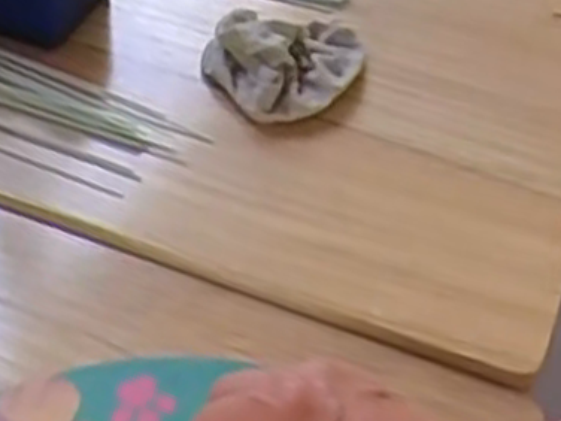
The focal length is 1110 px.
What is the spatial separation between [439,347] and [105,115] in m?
0.224

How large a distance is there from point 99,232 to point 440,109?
0.677ft

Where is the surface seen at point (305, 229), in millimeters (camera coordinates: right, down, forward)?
(12, 9, 565)

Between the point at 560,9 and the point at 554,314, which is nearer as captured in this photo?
the point at 554,314

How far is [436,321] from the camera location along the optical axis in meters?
0.528

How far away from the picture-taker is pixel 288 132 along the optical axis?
0.609m

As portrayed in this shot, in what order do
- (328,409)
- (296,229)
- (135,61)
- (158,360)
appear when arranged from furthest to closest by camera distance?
(135,61), (296,229), (158,360), (328,409)

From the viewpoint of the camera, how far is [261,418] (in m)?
0.421

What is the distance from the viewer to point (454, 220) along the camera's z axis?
1.878ft

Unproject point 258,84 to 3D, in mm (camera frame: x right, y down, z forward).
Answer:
(-12, -70, 610)

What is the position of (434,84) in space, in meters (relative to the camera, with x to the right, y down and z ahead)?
(0.089, -0.073, 0.643)

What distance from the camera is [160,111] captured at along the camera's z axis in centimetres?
61.1

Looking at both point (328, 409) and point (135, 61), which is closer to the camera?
point (328, 409)

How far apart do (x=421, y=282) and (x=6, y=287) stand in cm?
20.2

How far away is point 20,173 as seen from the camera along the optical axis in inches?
22.99

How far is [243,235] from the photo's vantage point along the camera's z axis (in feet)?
1.841

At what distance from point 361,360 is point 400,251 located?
0.064 meters

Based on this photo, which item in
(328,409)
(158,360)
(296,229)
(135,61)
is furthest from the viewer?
(135,61)

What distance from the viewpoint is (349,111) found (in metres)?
0.620

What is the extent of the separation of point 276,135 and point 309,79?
0.129 feet

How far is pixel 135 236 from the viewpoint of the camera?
0.557 meters

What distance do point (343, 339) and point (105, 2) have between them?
0.286 metres

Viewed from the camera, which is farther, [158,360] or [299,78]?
[299,78]
